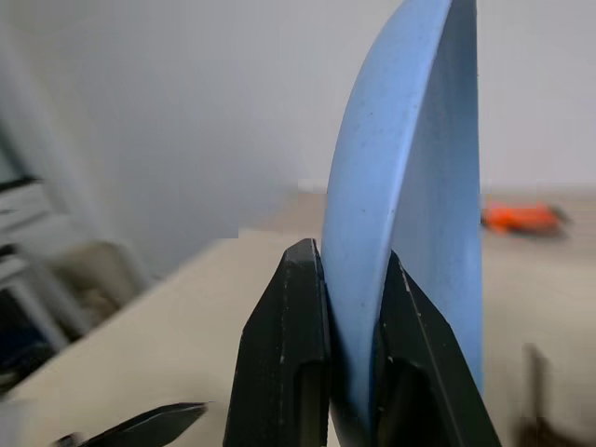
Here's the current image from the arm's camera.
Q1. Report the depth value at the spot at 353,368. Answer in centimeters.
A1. 6.3 cm

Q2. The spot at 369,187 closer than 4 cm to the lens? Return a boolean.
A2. False

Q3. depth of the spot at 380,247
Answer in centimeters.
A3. 6.0 cm

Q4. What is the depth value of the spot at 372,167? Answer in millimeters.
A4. 64 mm

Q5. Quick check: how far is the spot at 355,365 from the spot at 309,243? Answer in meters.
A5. 0.030 m

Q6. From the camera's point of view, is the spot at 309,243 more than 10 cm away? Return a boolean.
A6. False

